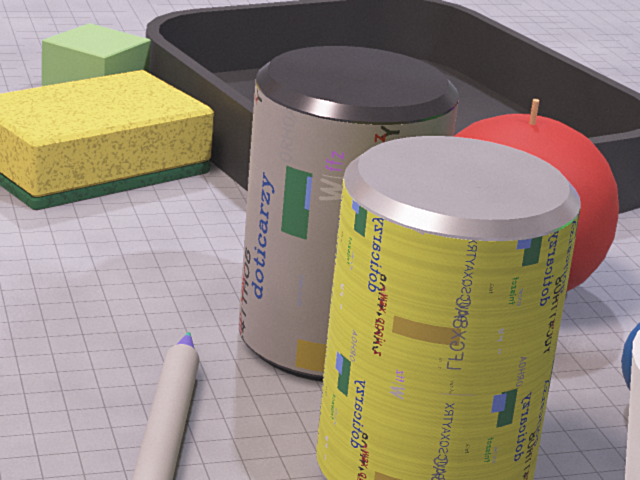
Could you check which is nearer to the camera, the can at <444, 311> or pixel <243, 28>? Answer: the can at <444, 311>
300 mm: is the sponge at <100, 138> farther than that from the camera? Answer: yep
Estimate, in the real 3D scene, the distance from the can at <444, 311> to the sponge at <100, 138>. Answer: roughly 282 mm
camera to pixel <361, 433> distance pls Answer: roughly 479 mm
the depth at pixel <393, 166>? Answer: roughly 473 mm
